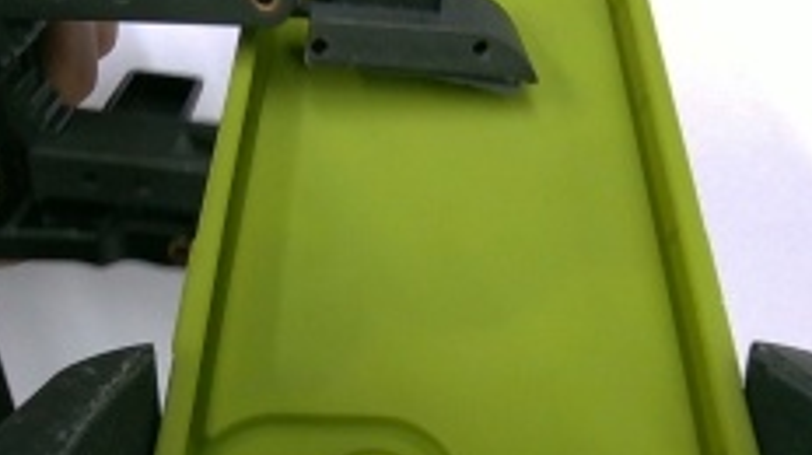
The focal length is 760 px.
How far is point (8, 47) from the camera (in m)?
0.140
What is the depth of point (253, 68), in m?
0.130
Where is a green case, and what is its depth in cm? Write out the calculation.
Pixel: (453, 330)
Edges: (181, 323), (730, 338)
Size in pixels = √((730 - 181)² + (338 - 323)²) = 549 px
True size ≈ 6.9 cm
Distance = focal length × true size / size in pixels = 760 × 6.9 / 549 = 9.6 cm
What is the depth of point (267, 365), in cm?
9.7
